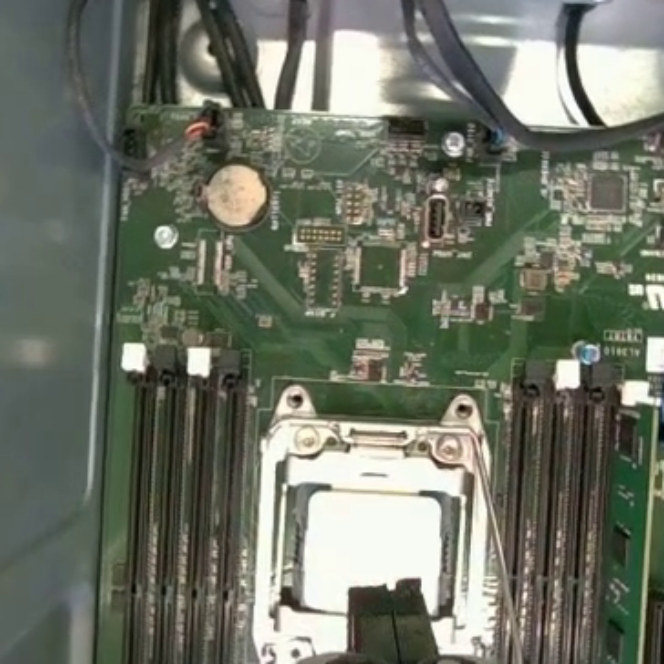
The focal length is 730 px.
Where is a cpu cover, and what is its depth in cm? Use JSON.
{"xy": [371, 446], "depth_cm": 23.5}
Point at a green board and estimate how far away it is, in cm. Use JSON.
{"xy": [371, 269], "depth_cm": 24.1}
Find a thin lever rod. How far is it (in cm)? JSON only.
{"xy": [495, 535], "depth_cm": 23.5}
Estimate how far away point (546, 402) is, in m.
0.234
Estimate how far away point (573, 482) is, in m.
0.234
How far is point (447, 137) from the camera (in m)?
0.238
